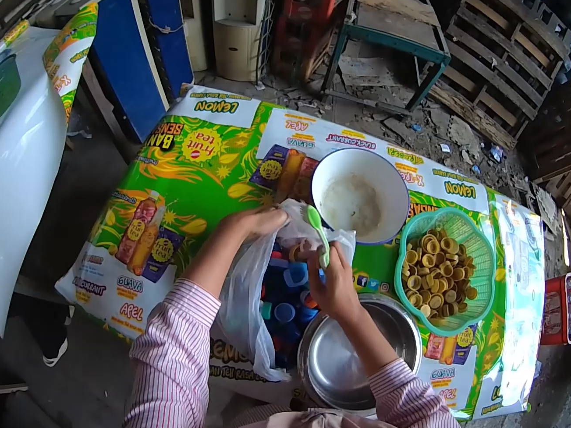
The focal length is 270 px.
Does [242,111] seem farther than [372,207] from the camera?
Yes

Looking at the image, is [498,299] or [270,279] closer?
[270,279]

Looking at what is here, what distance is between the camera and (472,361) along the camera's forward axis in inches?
17.83

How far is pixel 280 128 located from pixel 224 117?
15.0cm

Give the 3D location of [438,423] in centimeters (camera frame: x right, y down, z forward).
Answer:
(18.3, 26.7, 22.0)

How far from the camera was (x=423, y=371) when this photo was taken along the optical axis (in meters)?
0.46

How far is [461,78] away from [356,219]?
1.96 metres

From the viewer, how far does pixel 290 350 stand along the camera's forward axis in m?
0.40

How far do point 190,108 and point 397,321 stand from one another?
71.7cm

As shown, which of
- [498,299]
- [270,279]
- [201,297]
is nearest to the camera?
[201,297]

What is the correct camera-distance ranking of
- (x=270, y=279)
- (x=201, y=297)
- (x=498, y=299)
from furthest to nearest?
(x=498, y=299) → (x=270, y=279) → (x=201, y=297)

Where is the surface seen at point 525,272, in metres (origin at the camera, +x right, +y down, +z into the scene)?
(0.702, 0.180, 0.547)

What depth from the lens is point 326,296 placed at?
0.36 metres

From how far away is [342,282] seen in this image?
0.35 meters

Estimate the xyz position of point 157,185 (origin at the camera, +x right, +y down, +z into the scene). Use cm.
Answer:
(-29.5, -6.5, 57.0)

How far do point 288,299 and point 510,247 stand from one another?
66.0cm

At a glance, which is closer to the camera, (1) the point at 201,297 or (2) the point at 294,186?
(1) the point at 201,297

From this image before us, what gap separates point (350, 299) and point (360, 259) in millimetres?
269

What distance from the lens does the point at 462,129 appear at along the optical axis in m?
1.75

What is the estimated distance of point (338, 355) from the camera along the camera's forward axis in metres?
0.45

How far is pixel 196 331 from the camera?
0.949ft

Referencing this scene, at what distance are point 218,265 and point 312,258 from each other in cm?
13.7

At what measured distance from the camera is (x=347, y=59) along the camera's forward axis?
1.90 metres
